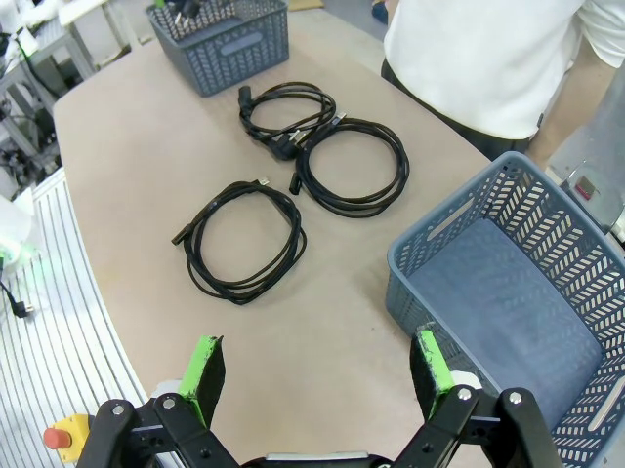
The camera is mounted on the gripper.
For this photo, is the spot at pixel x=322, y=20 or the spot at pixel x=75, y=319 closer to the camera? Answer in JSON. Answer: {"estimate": "spot at pixel x=75, y=319"}
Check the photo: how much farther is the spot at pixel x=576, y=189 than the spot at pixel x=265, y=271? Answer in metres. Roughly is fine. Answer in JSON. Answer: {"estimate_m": 0.58}
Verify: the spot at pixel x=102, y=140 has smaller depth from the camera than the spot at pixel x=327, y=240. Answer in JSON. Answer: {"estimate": false}
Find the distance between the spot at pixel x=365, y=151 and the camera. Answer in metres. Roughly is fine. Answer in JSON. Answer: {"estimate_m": 0.53}
